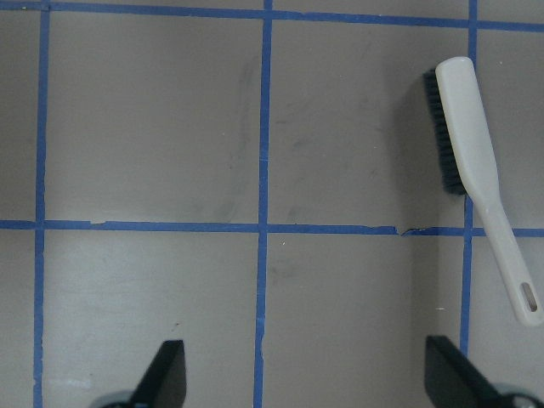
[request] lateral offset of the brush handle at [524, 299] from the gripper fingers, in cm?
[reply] right by 22.1cm
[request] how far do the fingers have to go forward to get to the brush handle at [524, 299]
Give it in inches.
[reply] ~8.1in
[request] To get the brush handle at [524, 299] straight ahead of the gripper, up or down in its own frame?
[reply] down
